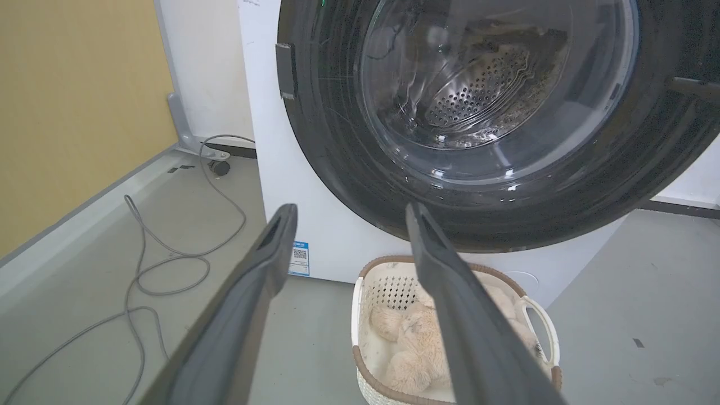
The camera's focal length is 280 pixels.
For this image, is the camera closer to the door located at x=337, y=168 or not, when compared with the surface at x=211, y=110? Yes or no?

yes

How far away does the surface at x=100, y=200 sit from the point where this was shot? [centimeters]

76.0 centimeters

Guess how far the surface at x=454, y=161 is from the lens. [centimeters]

45.1 centimeters

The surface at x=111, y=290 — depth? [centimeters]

59.6 centimeters

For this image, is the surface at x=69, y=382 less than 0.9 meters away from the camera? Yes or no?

yes

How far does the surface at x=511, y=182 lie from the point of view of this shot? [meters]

0.421 meters

